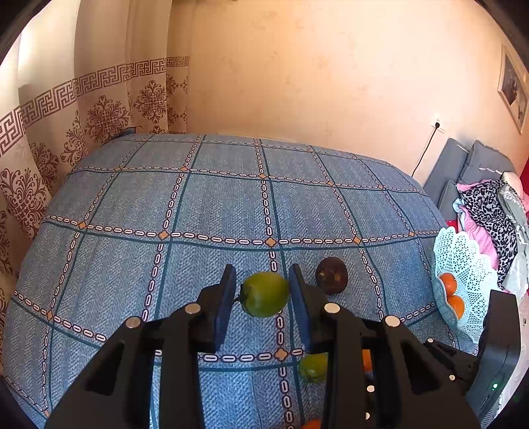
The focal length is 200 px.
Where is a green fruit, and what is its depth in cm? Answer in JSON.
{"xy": [264, 294], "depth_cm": 10.7}
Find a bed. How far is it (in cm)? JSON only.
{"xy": [211, 211], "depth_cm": 25.5}
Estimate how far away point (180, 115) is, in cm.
84.8
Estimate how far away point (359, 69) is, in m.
0.735
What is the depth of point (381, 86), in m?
0.786
